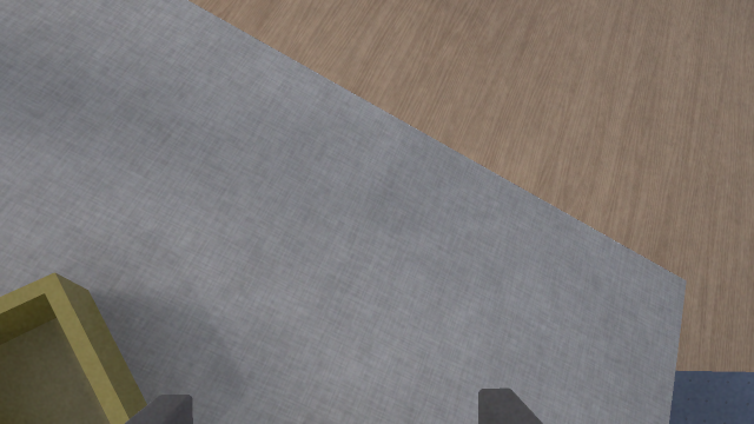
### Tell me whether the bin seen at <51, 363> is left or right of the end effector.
left

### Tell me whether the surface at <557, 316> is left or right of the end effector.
right

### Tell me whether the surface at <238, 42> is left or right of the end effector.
left

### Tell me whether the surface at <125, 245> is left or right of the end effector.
left

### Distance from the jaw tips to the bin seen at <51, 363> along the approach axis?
5.1 inches

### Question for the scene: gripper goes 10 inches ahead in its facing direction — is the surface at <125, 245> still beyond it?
no

